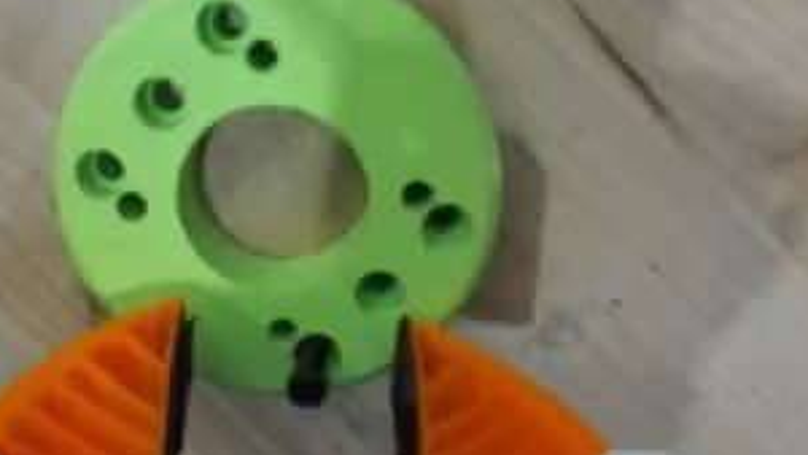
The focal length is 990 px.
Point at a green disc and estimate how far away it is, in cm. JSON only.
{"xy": [273, 36], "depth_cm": 18.5}
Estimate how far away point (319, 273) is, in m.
0.215
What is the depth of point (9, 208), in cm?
22.3
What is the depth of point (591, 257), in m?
0.218
